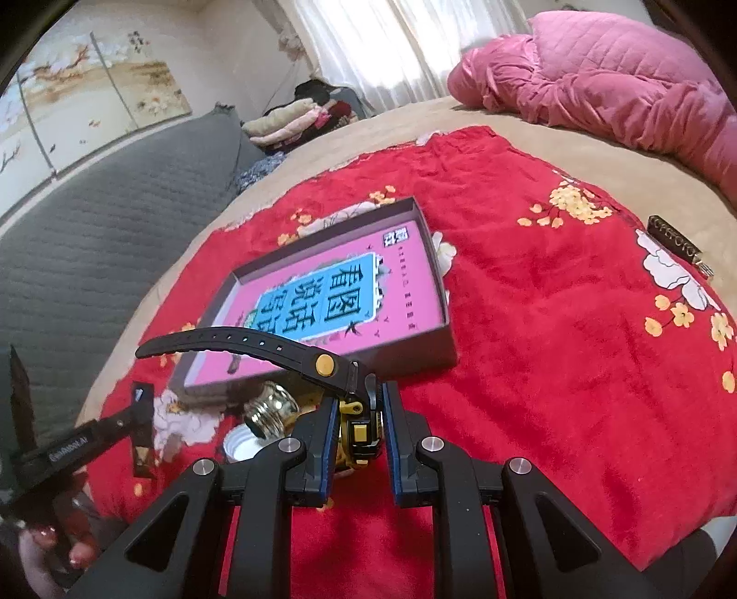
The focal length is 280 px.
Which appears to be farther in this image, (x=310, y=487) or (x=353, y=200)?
(x=353, y=200)

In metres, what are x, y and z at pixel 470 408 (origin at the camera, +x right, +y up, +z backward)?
(0.068, -0.058, -0.164)

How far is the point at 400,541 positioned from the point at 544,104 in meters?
0.831

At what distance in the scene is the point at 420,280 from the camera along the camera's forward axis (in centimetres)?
25.6

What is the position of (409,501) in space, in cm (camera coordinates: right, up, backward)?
(1.2, -4.8, -6.1)

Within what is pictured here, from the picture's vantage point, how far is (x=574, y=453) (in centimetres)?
11.1

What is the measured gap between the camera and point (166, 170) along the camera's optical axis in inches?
35.49

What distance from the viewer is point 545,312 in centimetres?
18.4

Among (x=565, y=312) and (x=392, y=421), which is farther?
(x=565, y=312)

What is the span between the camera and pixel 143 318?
58.6 centimetres

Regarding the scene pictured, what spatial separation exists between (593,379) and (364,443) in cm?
14.9

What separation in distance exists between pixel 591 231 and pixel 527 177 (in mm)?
172

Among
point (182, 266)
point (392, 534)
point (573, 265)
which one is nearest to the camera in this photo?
point (392, 534)

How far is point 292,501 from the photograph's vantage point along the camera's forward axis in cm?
6.1

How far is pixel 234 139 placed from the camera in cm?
138.5

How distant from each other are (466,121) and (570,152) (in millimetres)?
426

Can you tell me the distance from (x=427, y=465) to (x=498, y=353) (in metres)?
0.134

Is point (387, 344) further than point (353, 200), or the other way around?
point (353, 200)

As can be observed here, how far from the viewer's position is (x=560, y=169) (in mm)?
320

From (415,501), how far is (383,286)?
22.8cm

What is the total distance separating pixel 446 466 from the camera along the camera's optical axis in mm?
65

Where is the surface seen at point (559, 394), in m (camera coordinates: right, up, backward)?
(0.120, -0.048, -0.139)

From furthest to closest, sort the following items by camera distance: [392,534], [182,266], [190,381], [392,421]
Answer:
[182,266] → [190,381] → [392,534] → [392,421]
